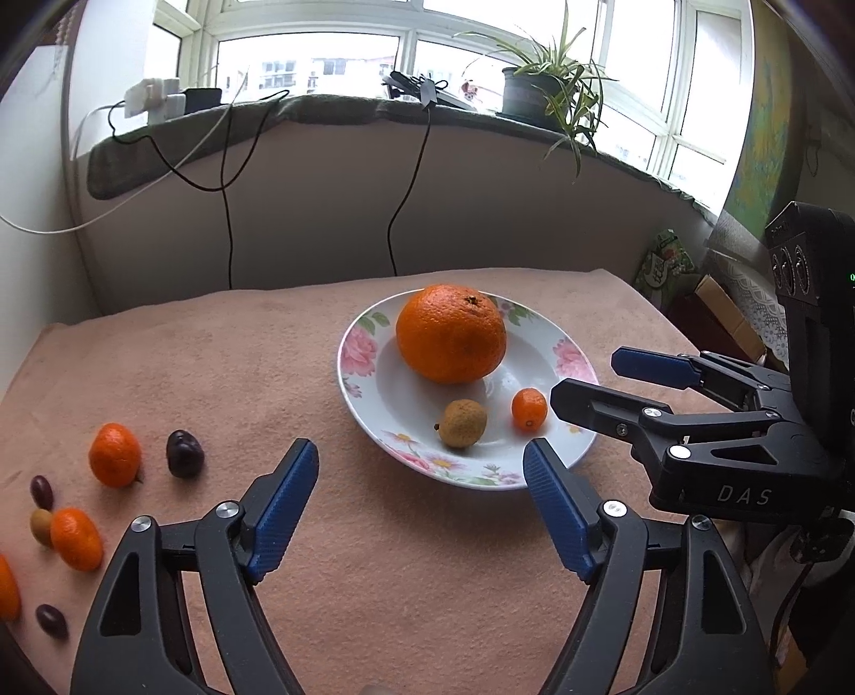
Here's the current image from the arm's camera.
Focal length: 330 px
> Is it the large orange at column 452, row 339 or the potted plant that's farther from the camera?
The potted plant.
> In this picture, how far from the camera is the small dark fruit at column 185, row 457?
0.142m.
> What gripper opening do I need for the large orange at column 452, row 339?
0.071m.
